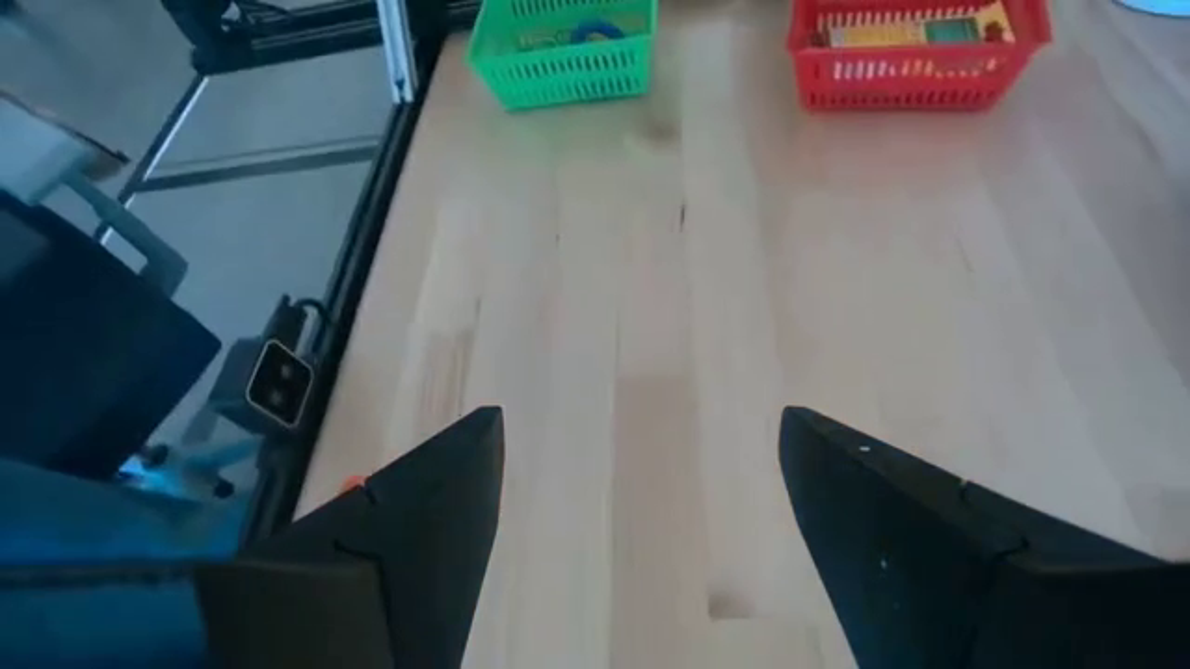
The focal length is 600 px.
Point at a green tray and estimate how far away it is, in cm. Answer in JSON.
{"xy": [592, 71], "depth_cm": 47.8}
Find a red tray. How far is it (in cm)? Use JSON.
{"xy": [939, 75], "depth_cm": 39.6}
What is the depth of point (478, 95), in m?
0.546
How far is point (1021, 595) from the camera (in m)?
0.055
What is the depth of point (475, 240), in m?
0.443
